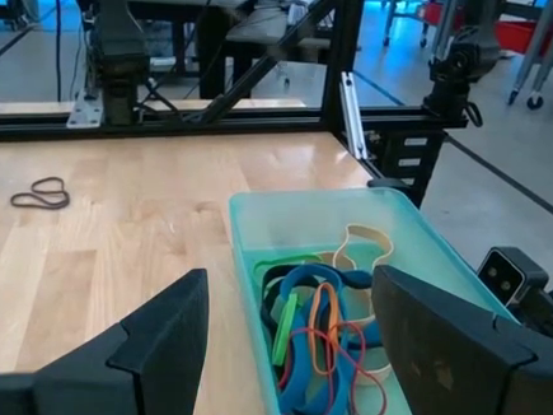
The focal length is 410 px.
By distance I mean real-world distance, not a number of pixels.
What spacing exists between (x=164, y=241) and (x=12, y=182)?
236mm

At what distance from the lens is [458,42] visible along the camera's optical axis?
0.705 m

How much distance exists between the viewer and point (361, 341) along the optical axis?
317 millimetres

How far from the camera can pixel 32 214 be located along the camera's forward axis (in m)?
0.448

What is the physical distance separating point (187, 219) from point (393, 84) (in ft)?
10.984

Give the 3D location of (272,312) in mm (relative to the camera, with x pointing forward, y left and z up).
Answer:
(336, 4, -85)

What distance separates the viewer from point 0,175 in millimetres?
511

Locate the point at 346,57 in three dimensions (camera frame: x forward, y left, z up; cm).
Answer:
(66.0, -10.9, 23.6)

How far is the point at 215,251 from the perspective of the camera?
42.7 centimetres

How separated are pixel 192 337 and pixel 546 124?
3.779 metres

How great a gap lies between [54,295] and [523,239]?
1990mm

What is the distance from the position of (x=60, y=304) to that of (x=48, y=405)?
1.173ft

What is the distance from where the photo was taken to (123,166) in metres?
0.560

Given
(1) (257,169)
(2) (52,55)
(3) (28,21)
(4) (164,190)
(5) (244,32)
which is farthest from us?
(3) (28,21)

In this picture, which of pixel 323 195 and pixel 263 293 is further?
pixel 323 195

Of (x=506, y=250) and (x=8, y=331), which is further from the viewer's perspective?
(x=506, y=250)

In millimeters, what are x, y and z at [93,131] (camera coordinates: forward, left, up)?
(617, 283, 117)

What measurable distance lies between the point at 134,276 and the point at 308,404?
0.202 meters

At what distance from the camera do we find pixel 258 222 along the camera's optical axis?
418mm

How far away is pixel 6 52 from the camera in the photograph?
3629mm

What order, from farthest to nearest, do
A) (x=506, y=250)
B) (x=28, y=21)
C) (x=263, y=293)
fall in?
(x=28, y=21) → (x=506, y=250) → (x=263, y=293)

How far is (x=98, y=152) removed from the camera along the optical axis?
0.586m

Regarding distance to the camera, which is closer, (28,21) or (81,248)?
(81,248)
